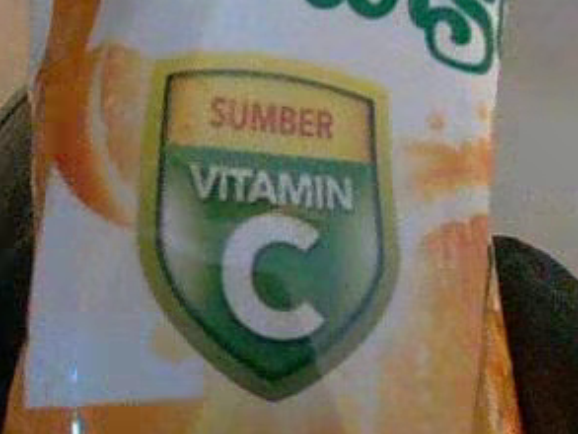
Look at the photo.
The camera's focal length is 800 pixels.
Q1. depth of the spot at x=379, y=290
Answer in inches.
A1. 2.6 in or so.

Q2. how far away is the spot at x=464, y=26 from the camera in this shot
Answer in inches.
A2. Estimated at 2.8 in.

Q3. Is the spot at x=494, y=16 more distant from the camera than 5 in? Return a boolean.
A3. False

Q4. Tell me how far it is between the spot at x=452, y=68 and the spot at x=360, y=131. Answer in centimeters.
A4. approx 1.1 cm

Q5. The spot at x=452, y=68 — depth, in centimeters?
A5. Maybe 7.0 cm.

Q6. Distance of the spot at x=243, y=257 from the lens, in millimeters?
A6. Its depth is about 62 mm.

